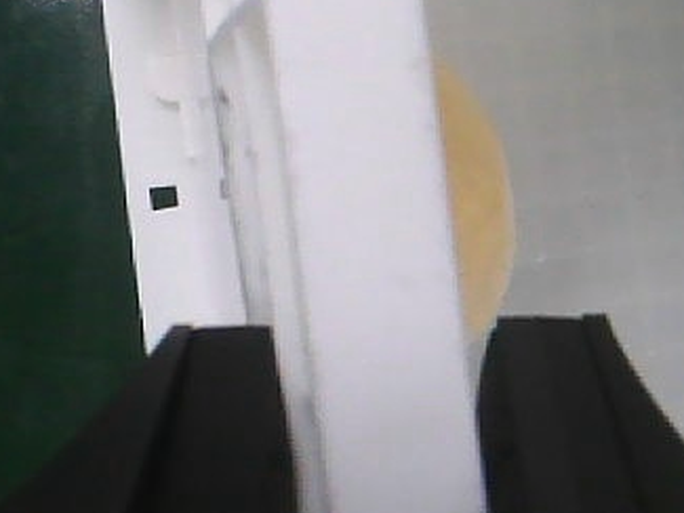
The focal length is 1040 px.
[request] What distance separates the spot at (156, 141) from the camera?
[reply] 31.8 cm
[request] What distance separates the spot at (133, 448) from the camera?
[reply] 8.7 cm
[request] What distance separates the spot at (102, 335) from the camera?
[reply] 34.0 cm
